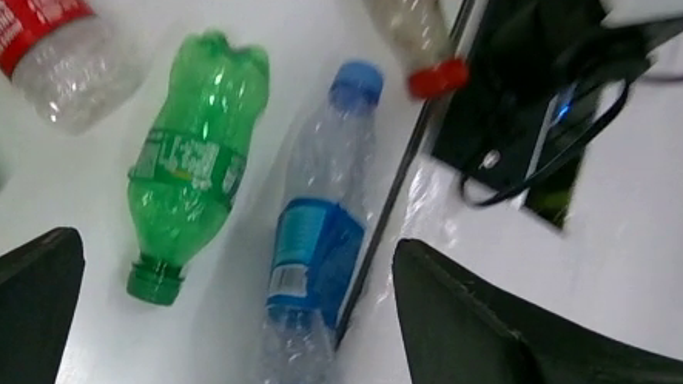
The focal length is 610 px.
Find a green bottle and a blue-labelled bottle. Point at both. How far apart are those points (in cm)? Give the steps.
Green bottle: at (191, 159), depth ≈ 33.1 cm
Blue-labelled bottle: at (313, 249), depth ≈ 32.5 cm
Offset in the image plane ≈ 8.1 cm
Depth offset = 33.1 − 32.5 = 0.6 cm
Distance = √(offset in the image plane² + depth offset²) = √(8.1² + 0.6²) = 8.1 cm
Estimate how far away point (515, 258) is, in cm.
42.5
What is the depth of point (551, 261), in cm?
43.1
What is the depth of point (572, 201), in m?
0.447
